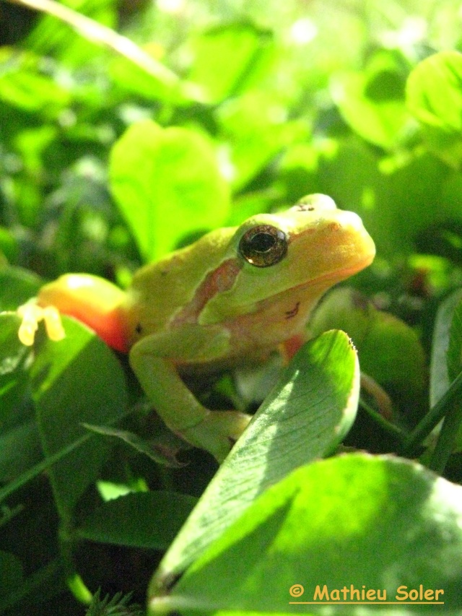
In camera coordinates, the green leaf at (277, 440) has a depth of seven centimetres.
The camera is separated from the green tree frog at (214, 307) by ten centimetres.
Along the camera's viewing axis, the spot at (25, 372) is eight centimetres out.
